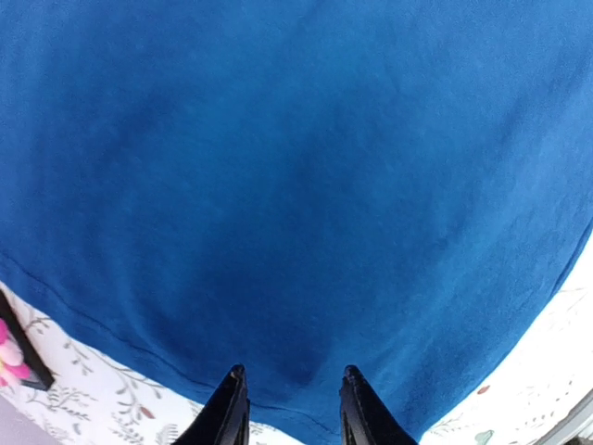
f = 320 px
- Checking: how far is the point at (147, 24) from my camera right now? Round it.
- roughly 8 cm
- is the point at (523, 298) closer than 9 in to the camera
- yes
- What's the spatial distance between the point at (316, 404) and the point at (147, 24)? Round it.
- roughly 16 cm
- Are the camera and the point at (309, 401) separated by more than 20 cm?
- no
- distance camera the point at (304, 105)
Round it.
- roughly 8 cm
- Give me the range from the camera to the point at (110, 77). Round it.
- roughly 8 cm
